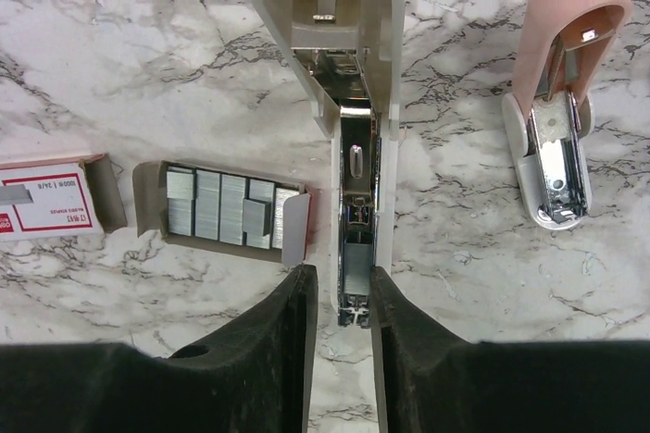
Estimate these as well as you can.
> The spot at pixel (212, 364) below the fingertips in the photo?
yes
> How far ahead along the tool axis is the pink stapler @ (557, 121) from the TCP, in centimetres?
4.9 centimetres
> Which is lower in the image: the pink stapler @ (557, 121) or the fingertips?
the fingertips
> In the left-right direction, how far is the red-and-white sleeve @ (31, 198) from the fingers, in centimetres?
left 15.4 centimetres
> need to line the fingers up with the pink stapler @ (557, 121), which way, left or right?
right
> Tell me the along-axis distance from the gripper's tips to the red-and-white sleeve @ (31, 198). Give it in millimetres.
54 millimetres
